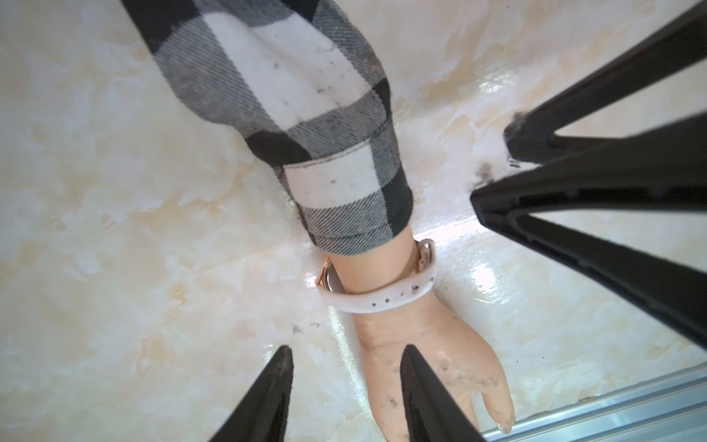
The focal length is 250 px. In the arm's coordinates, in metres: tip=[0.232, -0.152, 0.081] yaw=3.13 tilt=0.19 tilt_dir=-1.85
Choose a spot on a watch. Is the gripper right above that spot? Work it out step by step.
Watch: at (383, 300)
Where the gripper would land: (345, 267)
Gap right in the image ≈ 0.017 m
Gap up in the image ≈ 0.004 m
Image right, in the arm's axes = (cos(yaw), sin(yaw)) = (cos(3.13), sin(3.13)) = (-1.000, 0.012)
Image up, in the arm's axes = (-sin(yaw), cos(yaw)) = (-0.012, -1.000)
Move = gap right × image right + gap up × image up = 0.017 × (-1.000, 0.012) + 0.004 × (-0.012, -1.000) = (-0.017, -0.004) m
Goal = tip + move = (0.232, -0.152) + (-0.017, -0.004) = (0.215, -0.156) m
Length of the move = √((-0.017)² + (-0.004)²) = 0.017 m
Lined up (within 0.02 m)? 0.017 < 0.02, so yes
